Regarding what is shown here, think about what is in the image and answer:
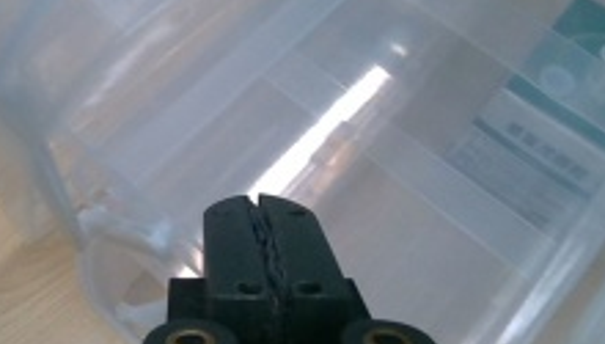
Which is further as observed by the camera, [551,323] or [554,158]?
[554,158]

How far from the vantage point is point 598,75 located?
1.415 feet

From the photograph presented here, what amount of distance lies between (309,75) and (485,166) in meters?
0.123

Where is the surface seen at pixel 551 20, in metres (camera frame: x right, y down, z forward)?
(0.165, -0.101, 0.449)

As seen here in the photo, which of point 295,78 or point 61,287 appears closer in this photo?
point 61,287

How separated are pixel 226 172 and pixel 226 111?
4.3 centimetres

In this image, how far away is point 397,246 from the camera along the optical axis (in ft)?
1.177

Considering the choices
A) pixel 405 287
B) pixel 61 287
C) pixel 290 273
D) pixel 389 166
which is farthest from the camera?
pixel 389 166

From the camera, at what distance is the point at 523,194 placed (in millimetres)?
387

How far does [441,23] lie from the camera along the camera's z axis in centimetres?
43.6

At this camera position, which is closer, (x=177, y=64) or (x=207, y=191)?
(x=207, y=191)

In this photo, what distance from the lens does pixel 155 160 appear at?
35.9 centimetres

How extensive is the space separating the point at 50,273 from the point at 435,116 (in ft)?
0.843

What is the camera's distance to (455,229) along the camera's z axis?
0.370 m

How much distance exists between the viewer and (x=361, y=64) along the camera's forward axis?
41.3 centimetres

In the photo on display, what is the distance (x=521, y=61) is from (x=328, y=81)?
5.07 inches

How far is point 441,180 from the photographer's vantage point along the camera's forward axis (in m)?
0.383

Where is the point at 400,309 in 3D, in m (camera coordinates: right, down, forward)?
(0.052, 0.077, 0.342)

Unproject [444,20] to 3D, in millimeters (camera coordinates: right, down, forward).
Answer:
(93, -102, 438)

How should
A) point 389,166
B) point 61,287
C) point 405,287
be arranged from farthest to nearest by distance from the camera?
1. point 389,166
2. point 405,287
3. point 61,287

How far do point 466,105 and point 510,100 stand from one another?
29mm

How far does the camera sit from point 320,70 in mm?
407

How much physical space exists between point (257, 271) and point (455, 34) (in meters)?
0.377
